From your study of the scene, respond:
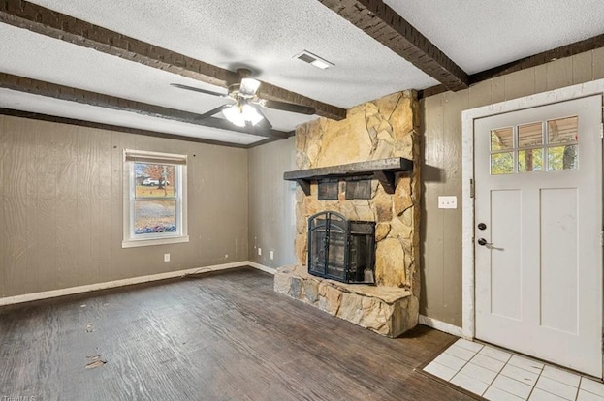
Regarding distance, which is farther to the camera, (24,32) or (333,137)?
(333,137)

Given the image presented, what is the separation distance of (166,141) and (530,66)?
491 centimetres

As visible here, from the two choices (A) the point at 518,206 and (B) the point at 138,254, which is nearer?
(A) the point at 518,206

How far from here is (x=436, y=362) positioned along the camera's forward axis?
7.58ft

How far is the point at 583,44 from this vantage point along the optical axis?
2.12 metres

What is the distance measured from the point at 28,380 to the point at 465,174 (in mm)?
3899

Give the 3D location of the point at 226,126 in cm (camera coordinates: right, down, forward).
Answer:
(-102, -101, 392)

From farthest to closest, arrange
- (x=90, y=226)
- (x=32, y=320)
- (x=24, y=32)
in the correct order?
1. (x=90, y=226)
2. (x=32, y=320)
3. (x=24, y=32)

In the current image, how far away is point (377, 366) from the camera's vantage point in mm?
2264

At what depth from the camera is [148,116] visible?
397cm

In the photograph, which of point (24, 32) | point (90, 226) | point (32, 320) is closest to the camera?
point (24, 32)

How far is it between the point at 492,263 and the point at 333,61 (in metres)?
2.27

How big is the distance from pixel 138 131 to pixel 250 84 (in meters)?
3.15

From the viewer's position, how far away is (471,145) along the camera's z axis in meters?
2.70

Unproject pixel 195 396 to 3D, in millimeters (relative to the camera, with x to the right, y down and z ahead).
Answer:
(-708, 1305, 1940)

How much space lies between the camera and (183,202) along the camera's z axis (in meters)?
5.09

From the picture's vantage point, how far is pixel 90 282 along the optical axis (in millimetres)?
4231

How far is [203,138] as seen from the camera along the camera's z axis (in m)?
5.24

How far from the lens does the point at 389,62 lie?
2458 millimetres

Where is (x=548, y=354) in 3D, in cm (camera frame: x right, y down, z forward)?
(194, 122, 227)

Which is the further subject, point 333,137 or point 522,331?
point 333,137

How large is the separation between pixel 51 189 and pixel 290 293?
3546mm

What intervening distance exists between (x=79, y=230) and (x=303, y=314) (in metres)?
3.43
